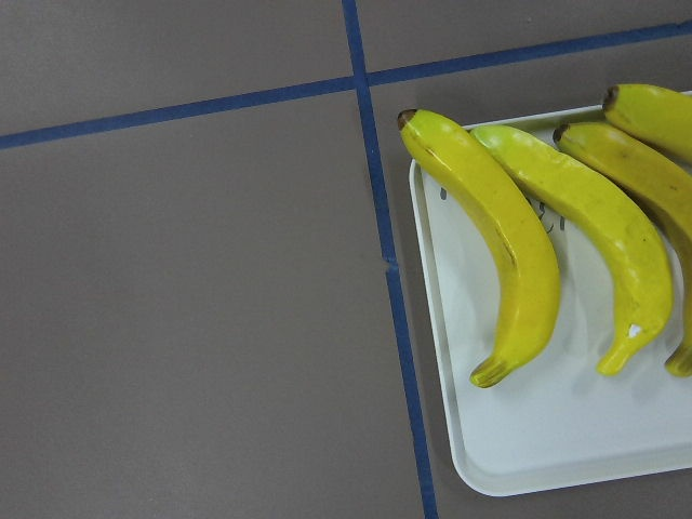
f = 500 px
1. What distance separates the spot at [150, 87] from the spot at [147, 283]? [cm] Tell me briefly.
The estimated distance from the spot at [147, 283] to the spot at [150, 87] is 14.5 centimetres.
2. The spot at [303, 314] from the spot at [684, 500], distance? [cm] Tell me briefly.
Going straight from the spot at [303, 314] to the spot at [684, 500] covers 31.5 centimetres.
3. the depth at the spot at [150, 87]? [cm] Tell me briefly.
The spot at [150, 87] sits 36.9 centimetres from the camera.
4. What's the camera depth reading for the spot at [577, 262]? [cm] Tell me briefly.
The spot at [577, 262] is at a depth of 36.9 centimetres.
